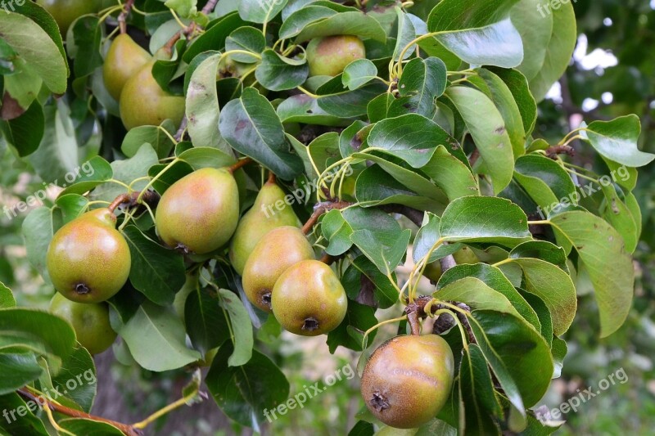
Measured across, the russeted brown pear @ x=408, y=379 comes to 6.1 centimeters.
Looking through the camera, the green leaf @ x=601, y=264 is about 73.4 centimeters away.
Of the two, the russeted brown pear @ x=408, y=379 and the green pear @ x=260, y=222, the farther is the green pear.
